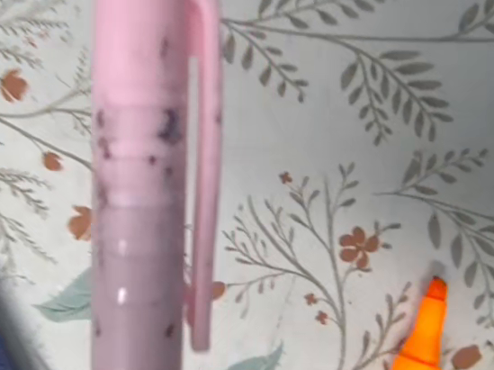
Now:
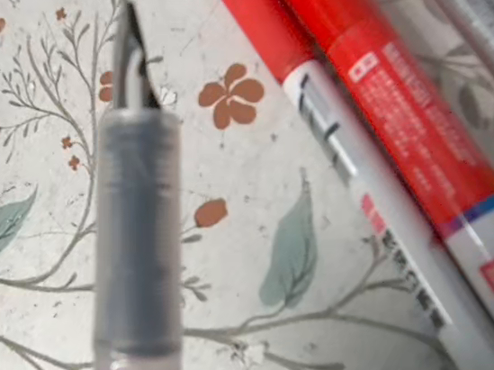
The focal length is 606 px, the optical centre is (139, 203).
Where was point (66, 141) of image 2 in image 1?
out of view
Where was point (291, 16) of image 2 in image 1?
out of view
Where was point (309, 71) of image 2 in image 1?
out of view
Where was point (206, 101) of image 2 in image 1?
out of view
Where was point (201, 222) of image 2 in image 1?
out of view
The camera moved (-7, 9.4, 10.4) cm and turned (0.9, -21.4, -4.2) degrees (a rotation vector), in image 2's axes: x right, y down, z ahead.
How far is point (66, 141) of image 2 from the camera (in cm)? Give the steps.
Match in image 1: out of view, so can't triangulate
Depth ~ 18.5 cm
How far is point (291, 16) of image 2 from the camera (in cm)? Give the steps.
Match in image 1: out of view, so can't triangulate
Depth ~ 14.7 cm
